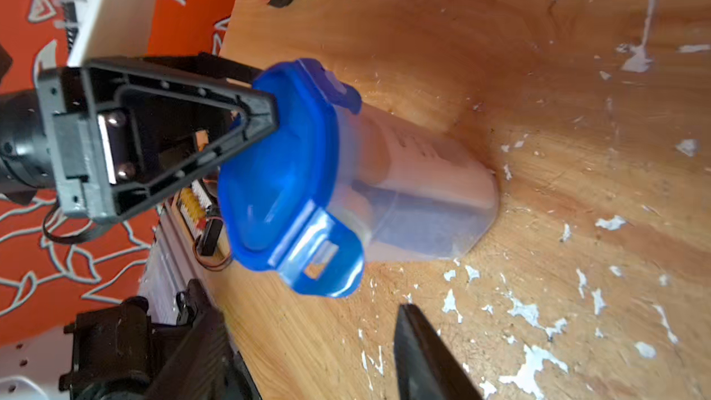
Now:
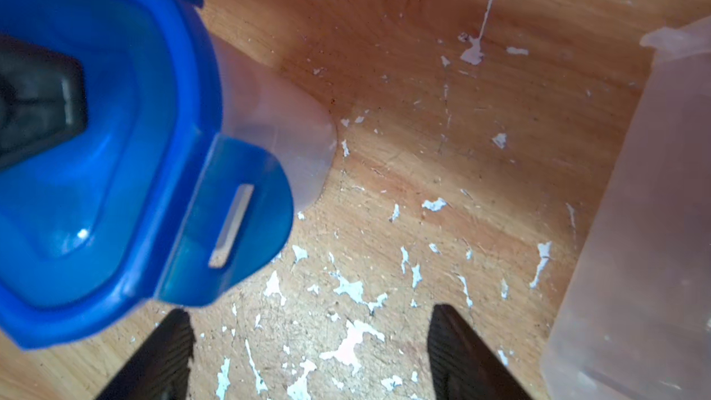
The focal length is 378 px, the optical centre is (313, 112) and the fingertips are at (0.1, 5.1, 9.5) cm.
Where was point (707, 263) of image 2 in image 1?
out of view
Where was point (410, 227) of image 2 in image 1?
[585, 247]
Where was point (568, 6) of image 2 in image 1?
out of view
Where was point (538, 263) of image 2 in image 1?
out of view
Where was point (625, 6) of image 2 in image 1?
out of view
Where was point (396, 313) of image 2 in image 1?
[579, 342]
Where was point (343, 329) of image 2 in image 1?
[521, 353]
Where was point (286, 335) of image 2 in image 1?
[464, 352]
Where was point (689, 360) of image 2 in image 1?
out of view
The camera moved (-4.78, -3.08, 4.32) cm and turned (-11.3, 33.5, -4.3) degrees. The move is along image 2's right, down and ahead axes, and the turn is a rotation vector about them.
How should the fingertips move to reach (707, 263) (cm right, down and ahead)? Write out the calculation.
Match in image 1: out of view, so can't triangulate
Depth by eye ≈ 16.1 cm
Right of the camera ≈ 16.9 cm
Down from the camera ≈ 6.0 cm
Offset = (right, down, depth) − fingertips = (16.9, 6.0, 16.1) − (0.1, 5.1, 9.5) = (16.8, 0.9, 6.6) cm
Between the fingers? no
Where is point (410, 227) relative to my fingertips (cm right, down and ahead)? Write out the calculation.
Match in image 1: (585, 247)
Lens distortion: small
Corrected for the turn = (585, 247) rotated by (11.3, -33.5, 4.3) degrees = (317, 158)
Shift in x = 317 − 410 = -93 px
Pixels from centre = 317 − 313 = 4 px
Depth = (focal length × move right − pixels from centre × move ahead) / shift = (378 × (-4.78) − 4 × 4.32) / (-93) = (-1806.84 − 17.28) / (-93) = -1824.12 / (-93) = 19.6 cm
Right of the camera ≈ 5.1 cm
Down from the camera ≈ 5.6 cm
Offset = (right, down, depth) − fingertips = (5.1, 5.6, 19.6) − (0.1, 5.1, 9.5) = (5.0, 0.5, 10.1) cm
Between the fingers? no
